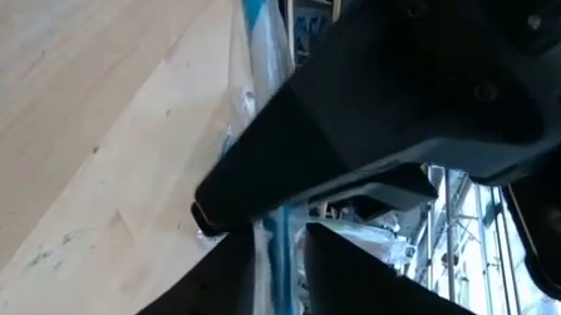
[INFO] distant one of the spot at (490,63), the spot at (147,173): the spot at (147,173)
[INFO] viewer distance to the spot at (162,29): 27 cm
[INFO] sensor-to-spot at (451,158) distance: 11 cm
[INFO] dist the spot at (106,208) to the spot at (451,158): 19 cm
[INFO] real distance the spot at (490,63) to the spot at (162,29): 22 cm
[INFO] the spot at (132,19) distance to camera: 23 cm
